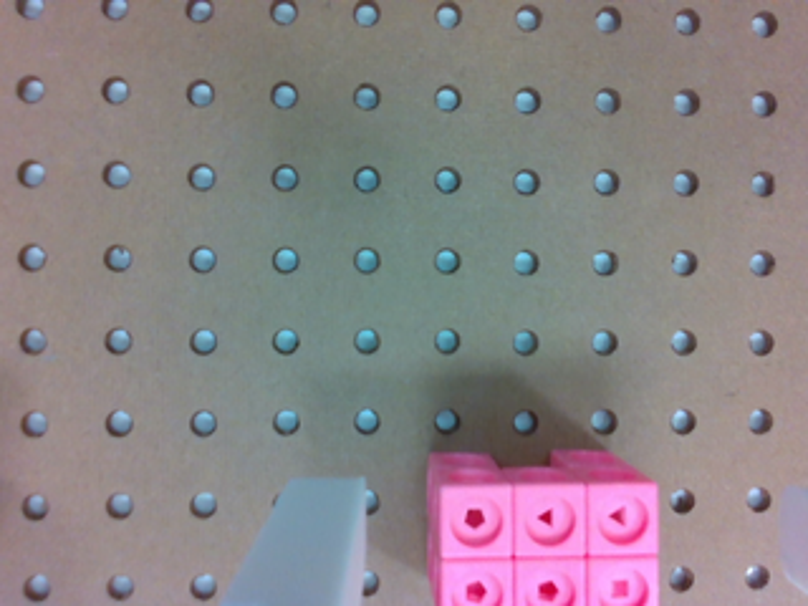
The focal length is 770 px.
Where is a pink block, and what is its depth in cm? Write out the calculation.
Pixel: (549, 496)
Edge pixels: (544, 468), (544, 556)
Apparent span = 556 - 468 = 88 px
True span ~ 2.3 cm
Depth = focal length * true span / apparent span = 770 * 2.3 / 88 = 20.1 cm
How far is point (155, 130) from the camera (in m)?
0.226
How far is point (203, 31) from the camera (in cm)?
22.7
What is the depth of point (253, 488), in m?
0.228
